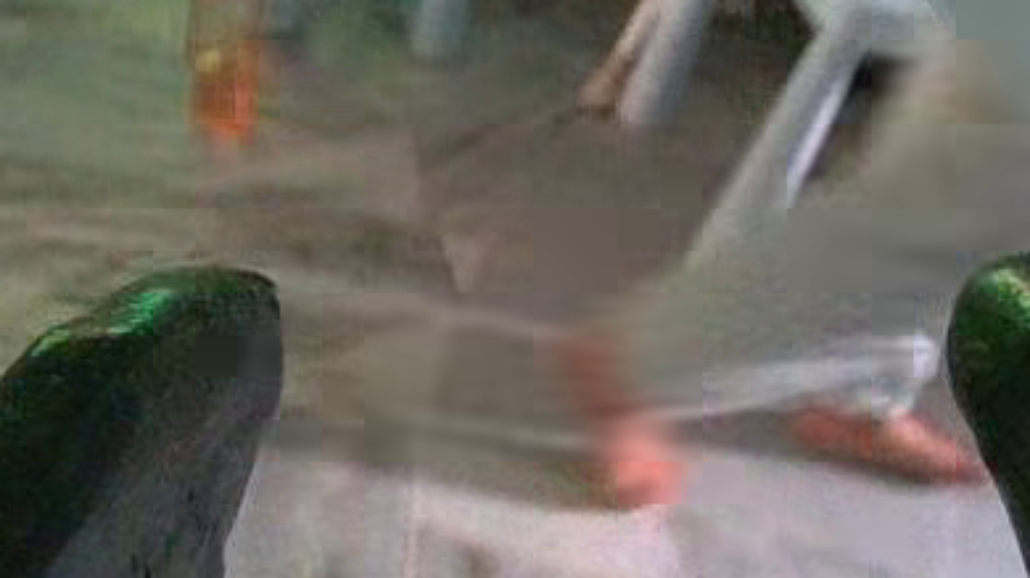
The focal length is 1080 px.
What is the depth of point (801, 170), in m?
1.109
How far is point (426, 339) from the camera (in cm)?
115.7
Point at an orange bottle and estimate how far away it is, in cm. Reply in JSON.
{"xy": [225, 19], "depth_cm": 123.8}
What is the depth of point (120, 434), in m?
0.068
